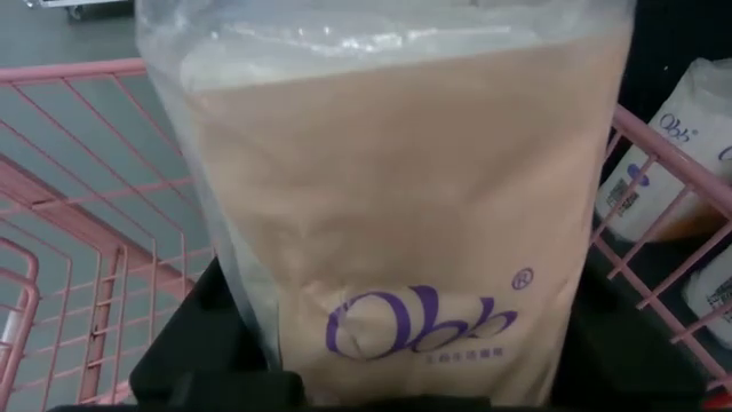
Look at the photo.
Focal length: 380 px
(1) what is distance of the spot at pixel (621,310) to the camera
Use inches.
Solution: 3.3 in
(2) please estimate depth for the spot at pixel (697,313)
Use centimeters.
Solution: 31.3 cm
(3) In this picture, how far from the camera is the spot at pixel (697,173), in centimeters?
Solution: 15.6 cm
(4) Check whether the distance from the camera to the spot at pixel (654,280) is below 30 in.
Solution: yes
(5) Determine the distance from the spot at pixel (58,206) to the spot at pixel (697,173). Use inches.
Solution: 15.4 in
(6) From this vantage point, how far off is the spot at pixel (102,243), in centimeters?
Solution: 31.6 cm
